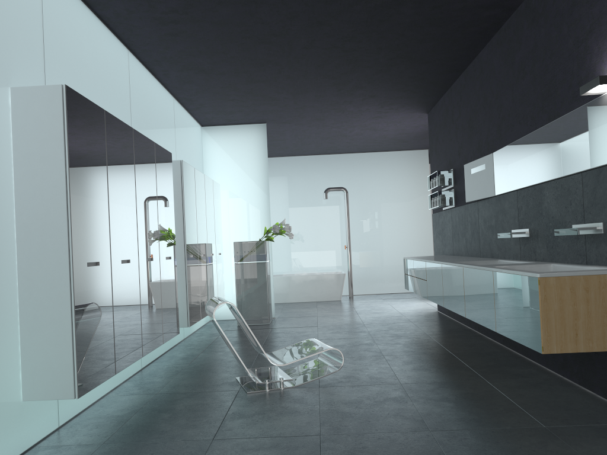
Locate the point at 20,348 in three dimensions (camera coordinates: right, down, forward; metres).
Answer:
(-1.99, 0.77, 3.69)

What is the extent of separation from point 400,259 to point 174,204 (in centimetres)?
822

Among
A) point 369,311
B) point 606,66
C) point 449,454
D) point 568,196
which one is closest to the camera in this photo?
point 449,454

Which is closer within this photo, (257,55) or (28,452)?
(28,452)

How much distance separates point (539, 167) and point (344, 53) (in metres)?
2.88

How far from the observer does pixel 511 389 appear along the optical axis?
15.2 ft

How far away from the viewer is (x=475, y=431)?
12.1 feet

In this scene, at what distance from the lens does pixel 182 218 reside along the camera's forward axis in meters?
6.95

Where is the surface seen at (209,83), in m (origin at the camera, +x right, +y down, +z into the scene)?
(-1.37, -2.26, 7.66)

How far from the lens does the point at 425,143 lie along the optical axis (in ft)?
43.2

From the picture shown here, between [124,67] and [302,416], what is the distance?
4.40m

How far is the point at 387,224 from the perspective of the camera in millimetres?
13920

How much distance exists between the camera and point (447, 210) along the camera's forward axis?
886 centimetres

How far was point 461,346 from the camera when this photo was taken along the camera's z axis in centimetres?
663

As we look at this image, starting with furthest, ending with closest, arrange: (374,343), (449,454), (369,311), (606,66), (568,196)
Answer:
(369,311) > (374,343) > (568,196) > (606,66) > (449,454)

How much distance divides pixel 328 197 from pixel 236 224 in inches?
172

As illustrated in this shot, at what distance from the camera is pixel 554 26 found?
4.80 metres

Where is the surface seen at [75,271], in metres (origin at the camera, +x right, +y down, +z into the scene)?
(-1.61, 0.23, 3.72)

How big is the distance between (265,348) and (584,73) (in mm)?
4864

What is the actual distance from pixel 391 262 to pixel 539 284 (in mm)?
10295

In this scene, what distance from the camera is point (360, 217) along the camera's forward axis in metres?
13.9

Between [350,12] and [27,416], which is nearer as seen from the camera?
[27,416]

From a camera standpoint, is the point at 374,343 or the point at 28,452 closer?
the point at 28,452
